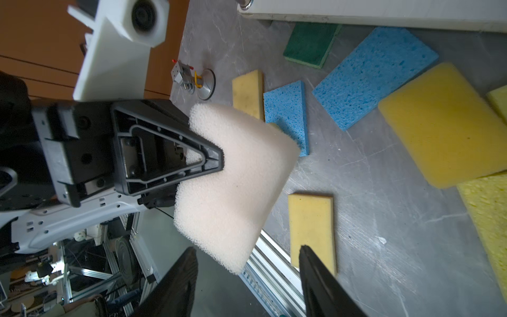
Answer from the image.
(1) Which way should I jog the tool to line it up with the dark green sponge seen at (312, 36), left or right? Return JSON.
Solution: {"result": "right"}
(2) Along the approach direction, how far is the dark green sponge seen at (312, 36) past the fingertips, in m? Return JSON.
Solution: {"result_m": 0.262}
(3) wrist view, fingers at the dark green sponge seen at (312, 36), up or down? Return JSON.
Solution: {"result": "up"}
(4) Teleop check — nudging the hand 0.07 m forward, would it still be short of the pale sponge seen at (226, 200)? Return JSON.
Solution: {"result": false}
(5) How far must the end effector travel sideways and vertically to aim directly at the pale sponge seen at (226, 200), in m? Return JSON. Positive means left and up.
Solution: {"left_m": 0.014, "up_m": 0.003}
